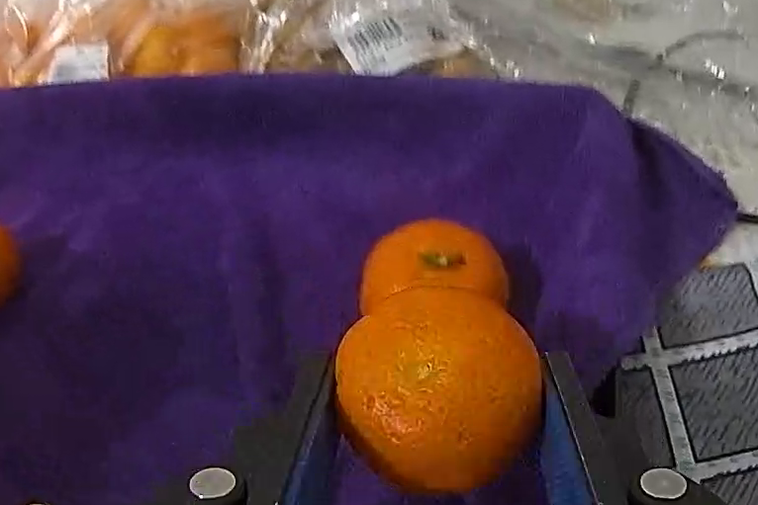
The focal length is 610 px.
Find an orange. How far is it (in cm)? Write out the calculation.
Pixel: (438, 377)
Endpoints: (335, 389), (541, 389)
Size in the image = 541 - 335 = 206 px
Physical size ~ 3.7 cm
Depth = focal length * physical size / size in the image = 610 * 3.7 / 206 = 11.0 cm
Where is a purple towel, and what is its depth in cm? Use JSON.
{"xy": [197, 229], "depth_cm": 22.4}
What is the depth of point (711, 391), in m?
0.164
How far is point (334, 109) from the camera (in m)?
0.237
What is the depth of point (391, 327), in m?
0.111
